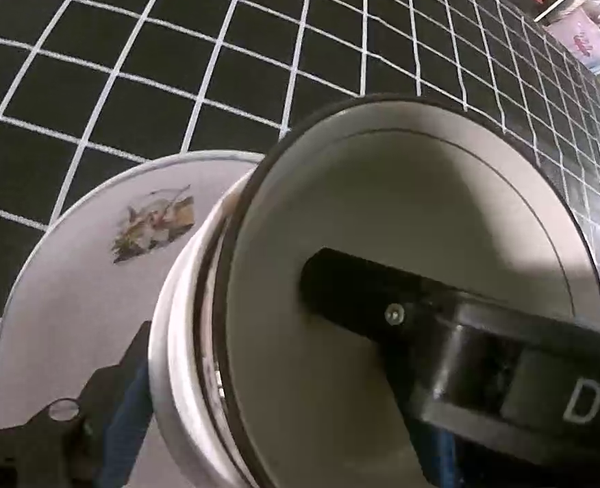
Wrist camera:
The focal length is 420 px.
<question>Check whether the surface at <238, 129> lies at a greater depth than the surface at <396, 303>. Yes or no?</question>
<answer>yes</answer>
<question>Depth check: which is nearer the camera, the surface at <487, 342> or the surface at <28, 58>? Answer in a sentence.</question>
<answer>Checking the surface at <487, 342> against the surface at <28, 58>, the one with less depth is the surface at <487, 342>.</answer>
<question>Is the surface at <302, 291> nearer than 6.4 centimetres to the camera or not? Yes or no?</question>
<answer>no</answer>
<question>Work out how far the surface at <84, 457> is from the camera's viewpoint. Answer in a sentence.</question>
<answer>The distance from the camera to the surface at <84, 457> is 6.3 centimetres.</answer>
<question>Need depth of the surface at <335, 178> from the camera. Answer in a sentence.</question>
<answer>The depth of the surface at <335, 178> is 11.4 centimetres.</answer>
